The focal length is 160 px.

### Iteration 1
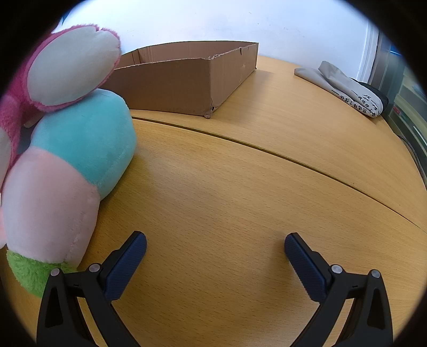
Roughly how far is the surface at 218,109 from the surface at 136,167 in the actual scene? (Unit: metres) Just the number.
0.130

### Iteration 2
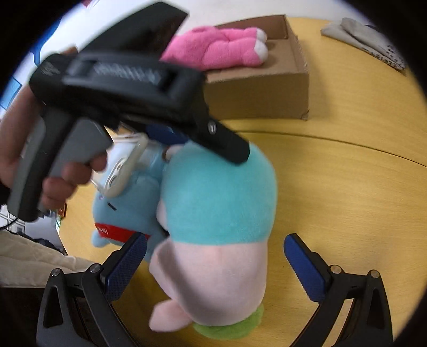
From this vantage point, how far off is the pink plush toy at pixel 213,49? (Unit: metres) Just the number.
0.269
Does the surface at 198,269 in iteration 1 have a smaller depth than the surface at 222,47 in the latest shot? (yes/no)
yes
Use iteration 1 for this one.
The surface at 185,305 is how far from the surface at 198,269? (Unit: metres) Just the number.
0.026
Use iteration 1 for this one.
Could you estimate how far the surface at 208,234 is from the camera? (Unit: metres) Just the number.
0.108
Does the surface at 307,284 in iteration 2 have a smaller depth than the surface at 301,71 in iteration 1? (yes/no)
yes
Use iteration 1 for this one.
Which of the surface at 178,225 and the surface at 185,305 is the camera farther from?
surface at 178,225
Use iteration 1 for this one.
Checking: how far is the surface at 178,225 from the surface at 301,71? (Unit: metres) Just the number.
0.520
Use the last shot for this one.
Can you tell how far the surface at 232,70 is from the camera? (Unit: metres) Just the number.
0.297
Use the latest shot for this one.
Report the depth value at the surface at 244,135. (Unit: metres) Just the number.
0.232
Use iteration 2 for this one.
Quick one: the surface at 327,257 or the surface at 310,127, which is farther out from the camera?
surface at 310,127
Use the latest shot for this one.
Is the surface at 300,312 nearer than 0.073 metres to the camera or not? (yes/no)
no
